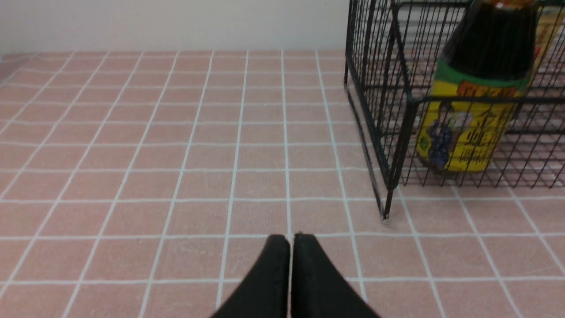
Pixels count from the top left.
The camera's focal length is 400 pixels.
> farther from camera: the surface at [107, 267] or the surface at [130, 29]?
surface at [130, 29]
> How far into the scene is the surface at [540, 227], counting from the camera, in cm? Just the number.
33.7
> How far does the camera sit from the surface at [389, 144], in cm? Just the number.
37.7
